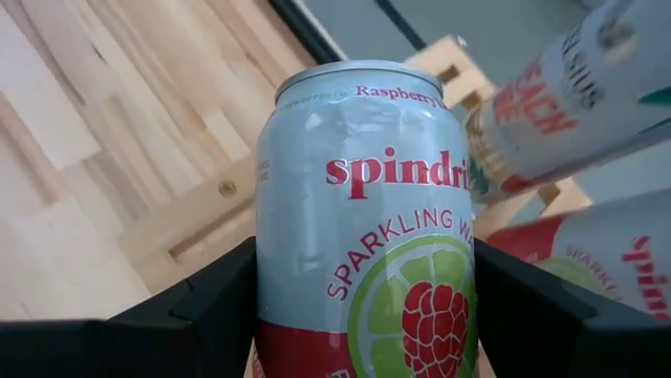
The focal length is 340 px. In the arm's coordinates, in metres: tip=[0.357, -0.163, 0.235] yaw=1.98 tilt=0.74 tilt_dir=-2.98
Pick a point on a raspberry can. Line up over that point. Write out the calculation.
Raspberry can: at (600, 246)
Going straight down, the gripper lands at: (364, 248)
Error right in the image ≈ 0.099 m
Error up in the image ≈ 0.005 m
Image right, in the arm's axes = (cos(yaw), sin(yaw)) = (cos(1.98), sin(1.98)) = (-0.398, 0.917)
Image up, in the arm's axes = (-sin(yaw), cos(yaw)) = (-0.917, -0.398)
Move = error right × image right + error up × image up = 0.099 × (-0.398, 0.917) + 0.005 × (-0.917, -0.398) = (-0.044, 0.089) m
Target = tip + move = (0.357, -0.163) + (-0.044, 0.089) = (0.313, -0.074) m
Distance to move = √((-0.044)² + 0.089²) = 0.099 m
Lined up to begin with (within 0.02 m)? 0.099 ≥ 0.02, so no
